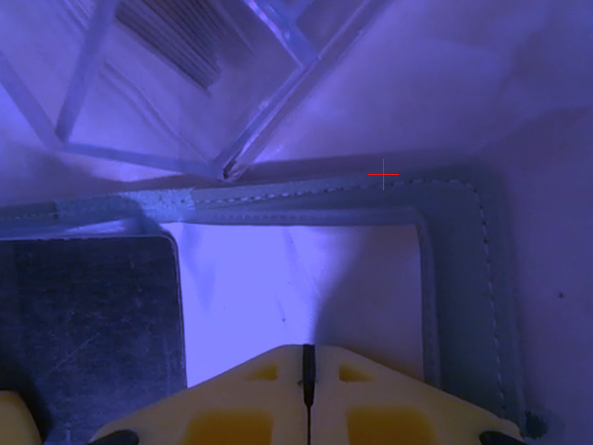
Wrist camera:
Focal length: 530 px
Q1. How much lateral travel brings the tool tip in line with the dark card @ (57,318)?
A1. Should be 5.6 cm left.

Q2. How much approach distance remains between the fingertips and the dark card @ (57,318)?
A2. 2.1 cm ahead.

